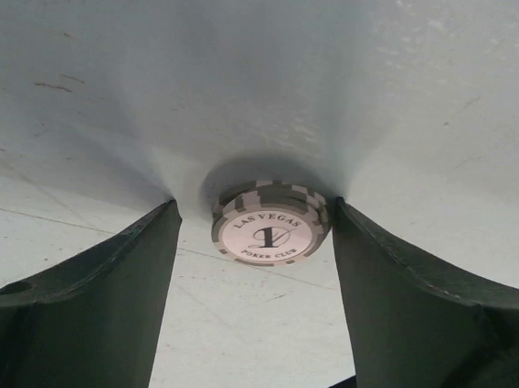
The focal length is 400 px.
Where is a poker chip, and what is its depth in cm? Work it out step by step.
Location: (272, 218)
Opposite edges: (213, 223), (329, 223)
Size in the image = 329 - 213 = 116 px
Real size ~ 4.0 cm
Depth = focal length * real size / size in the image = 400 * 4.0 / 116 = 13.8 cm
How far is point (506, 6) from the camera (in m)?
0.094
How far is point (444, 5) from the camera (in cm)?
9.4
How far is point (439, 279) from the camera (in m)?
0.080
